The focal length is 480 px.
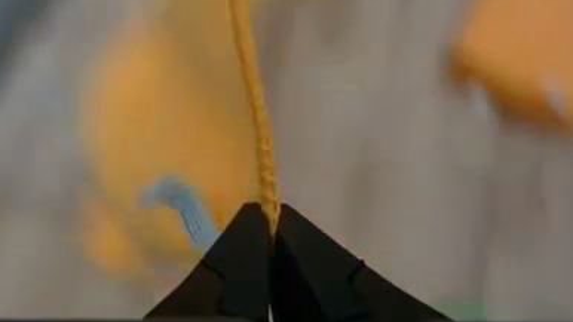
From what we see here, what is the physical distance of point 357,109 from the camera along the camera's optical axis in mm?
504

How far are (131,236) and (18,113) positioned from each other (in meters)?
0.170

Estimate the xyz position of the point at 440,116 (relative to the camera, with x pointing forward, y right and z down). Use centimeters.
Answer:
(51.8, 15.7, -4.6)

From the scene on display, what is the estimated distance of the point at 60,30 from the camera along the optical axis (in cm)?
48.0

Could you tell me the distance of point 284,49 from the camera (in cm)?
51.5

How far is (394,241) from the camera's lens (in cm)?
46.2

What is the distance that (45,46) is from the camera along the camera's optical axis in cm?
47.1

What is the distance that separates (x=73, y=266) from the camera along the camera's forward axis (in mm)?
404

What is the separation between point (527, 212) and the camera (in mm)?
496

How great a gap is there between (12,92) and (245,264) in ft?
1.534

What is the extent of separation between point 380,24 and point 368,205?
210 mm

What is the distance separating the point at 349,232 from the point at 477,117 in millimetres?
190

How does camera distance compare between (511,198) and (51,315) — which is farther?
(511,198)

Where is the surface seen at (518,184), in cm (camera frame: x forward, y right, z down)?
(50.5, 22.8, 2.3)

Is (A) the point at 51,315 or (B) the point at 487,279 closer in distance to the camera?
(A) the point at 51,315

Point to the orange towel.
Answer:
(241, 42)

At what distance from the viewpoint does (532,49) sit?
0.527 metres
